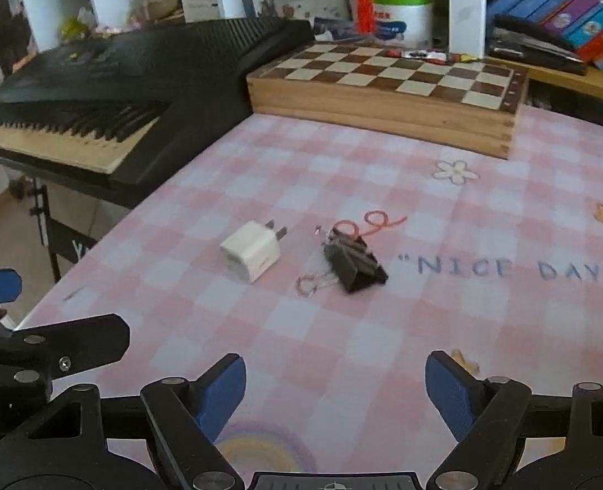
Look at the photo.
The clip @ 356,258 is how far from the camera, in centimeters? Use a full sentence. The estimated depth of the clip @ 356,258 from the camera is 25.1 cm.
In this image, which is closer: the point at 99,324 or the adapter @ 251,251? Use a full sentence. In this photo, of the point at 99,324 and the adapter @ 251,251, the one closer to the camera is the point at 99,324.
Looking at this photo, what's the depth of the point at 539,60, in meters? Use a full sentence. In this image, the depth of the point at 539,60 is roughly 0.400 m.
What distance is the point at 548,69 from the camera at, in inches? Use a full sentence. In camera coordinates, the point at 548,69 has a depth of 15.8 in.
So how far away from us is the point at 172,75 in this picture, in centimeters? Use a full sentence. The depth of the point at 172,75 is 50.2 cm.
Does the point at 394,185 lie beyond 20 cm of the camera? yes
